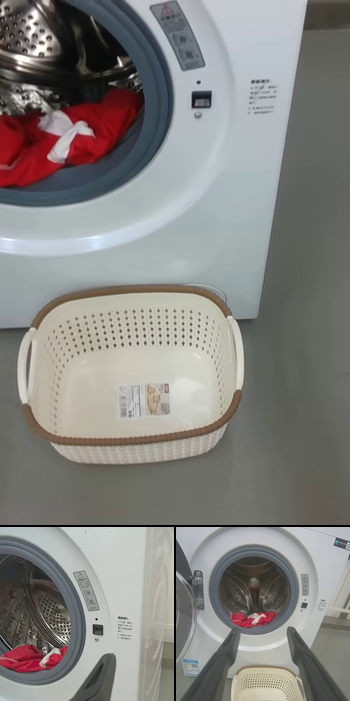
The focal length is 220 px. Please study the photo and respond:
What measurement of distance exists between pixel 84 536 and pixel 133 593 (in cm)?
13.4

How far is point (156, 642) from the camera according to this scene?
0.61 meters

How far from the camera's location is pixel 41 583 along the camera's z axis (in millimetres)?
957

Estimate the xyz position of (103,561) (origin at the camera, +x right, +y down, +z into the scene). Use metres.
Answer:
(0.031, -0.095, 0.417)

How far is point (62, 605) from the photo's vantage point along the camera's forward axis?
930 mm

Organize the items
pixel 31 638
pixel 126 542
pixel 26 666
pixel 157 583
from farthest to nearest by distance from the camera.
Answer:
1. pixel 31 638
2. pixel 26 666
3. pixel 157 583
4. pixel 126 542

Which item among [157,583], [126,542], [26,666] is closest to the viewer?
[126,542]

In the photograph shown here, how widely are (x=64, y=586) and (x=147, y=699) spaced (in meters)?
0.37

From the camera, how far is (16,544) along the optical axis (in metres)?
0.51

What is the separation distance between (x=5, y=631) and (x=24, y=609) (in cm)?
13.0

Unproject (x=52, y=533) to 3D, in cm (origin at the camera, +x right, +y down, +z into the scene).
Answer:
(-6.0, -15.1, 46.8)

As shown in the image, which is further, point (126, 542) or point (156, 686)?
point (156, 686)

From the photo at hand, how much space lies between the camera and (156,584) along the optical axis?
1.641ft

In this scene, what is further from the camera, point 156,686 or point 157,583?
point 156,686

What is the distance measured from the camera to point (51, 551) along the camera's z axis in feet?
1.57

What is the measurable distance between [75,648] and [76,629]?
0.05 m

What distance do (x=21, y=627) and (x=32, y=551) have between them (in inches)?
18.77

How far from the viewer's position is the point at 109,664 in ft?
0.32

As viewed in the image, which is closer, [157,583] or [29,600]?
[157,583]

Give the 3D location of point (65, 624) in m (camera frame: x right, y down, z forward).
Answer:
(-0.085, 0.046, 0.949)

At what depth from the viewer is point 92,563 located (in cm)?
42.7

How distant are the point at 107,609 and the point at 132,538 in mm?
144

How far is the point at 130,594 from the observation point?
40.6cm
